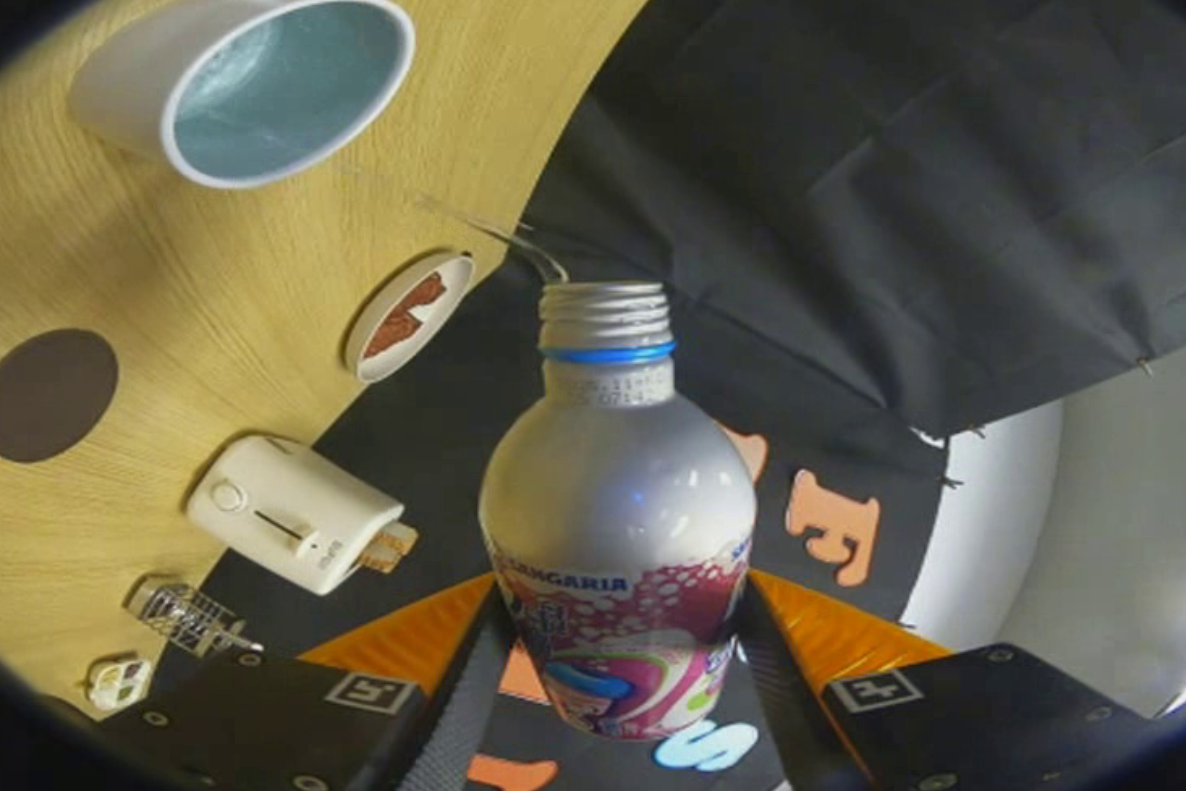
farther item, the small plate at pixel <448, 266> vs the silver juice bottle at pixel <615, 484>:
The small plate.
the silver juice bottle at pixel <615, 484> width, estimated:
6.1 centimetres.
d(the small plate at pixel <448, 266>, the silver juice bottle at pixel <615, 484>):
49.5 centimetres.
